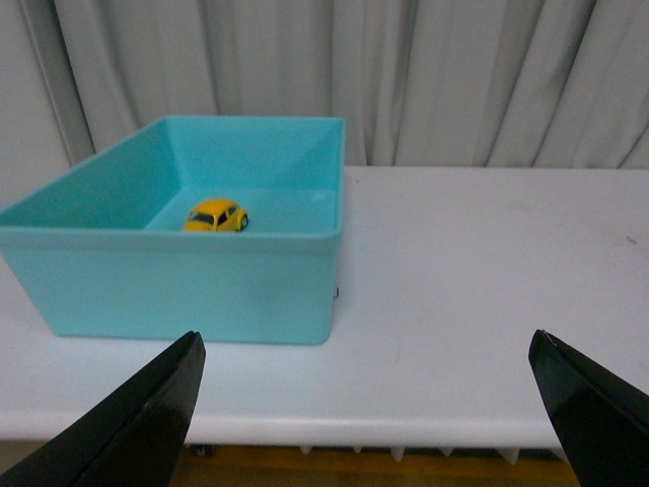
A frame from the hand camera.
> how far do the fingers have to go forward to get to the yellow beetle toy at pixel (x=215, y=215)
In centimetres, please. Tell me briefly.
Roughly 34.4 centimetres.
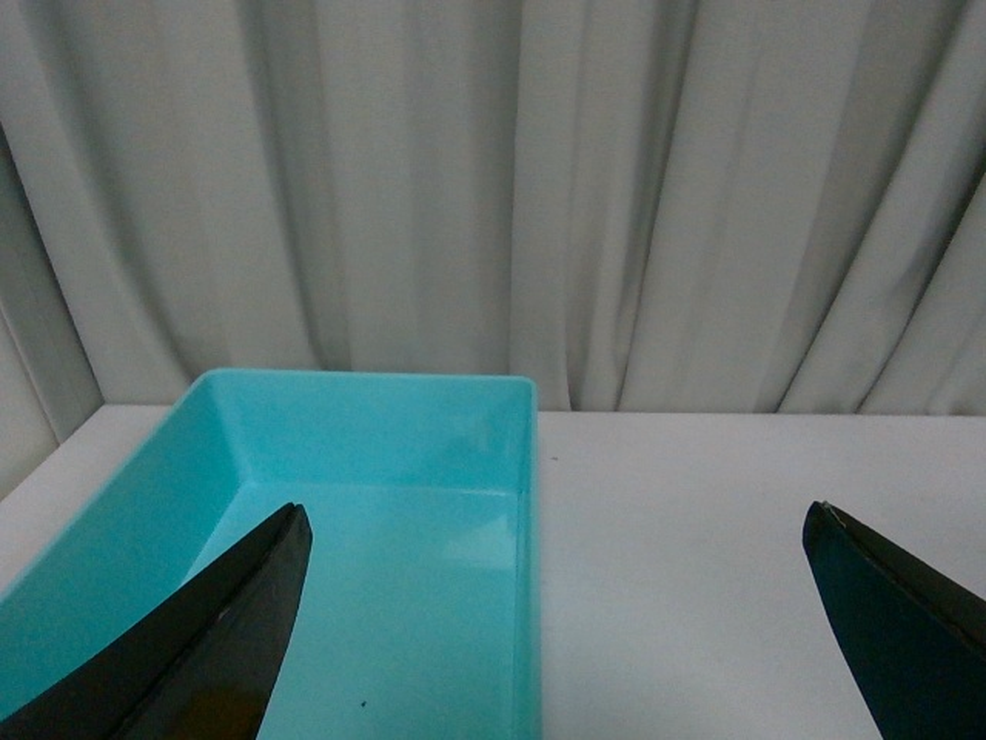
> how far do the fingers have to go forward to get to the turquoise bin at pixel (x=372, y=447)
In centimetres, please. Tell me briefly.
Roughly 30.3 centimetres.
